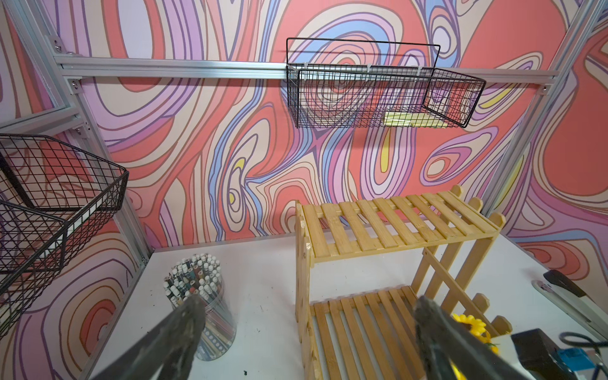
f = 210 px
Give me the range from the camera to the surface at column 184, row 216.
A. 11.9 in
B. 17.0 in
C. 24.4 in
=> C
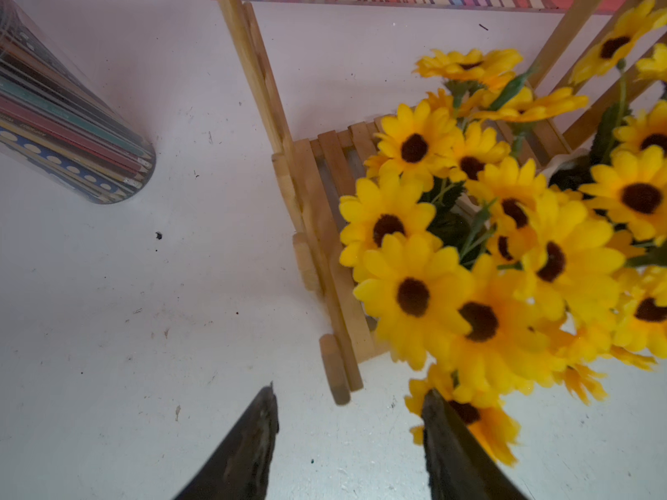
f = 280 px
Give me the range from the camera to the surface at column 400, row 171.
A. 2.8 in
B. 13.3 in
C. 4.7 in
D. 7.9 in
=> C
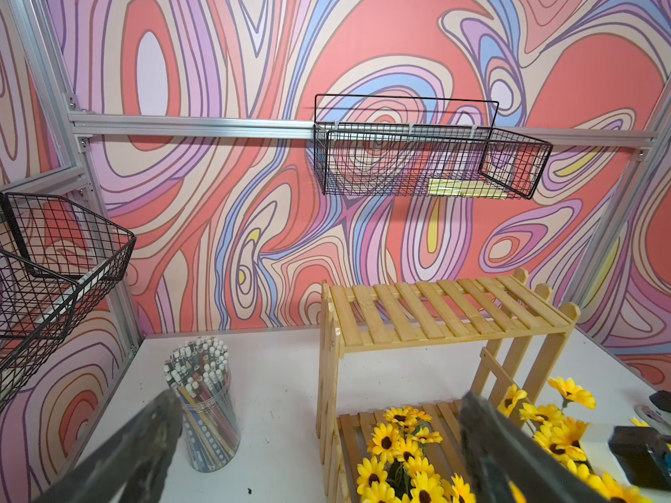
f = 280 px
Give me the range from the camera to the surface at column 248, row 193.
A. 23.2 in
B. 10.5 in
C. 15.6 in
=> A
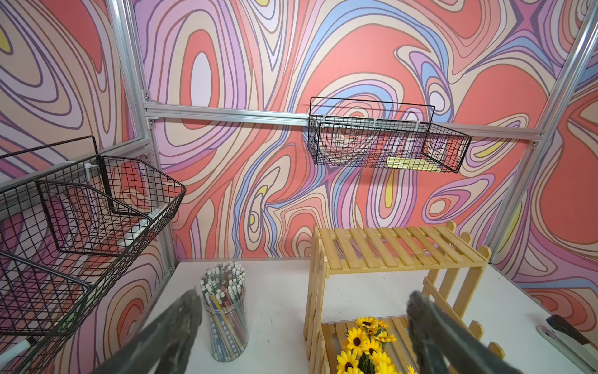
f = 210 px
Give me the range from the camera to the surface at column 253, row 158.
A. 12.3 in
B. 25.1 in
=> B
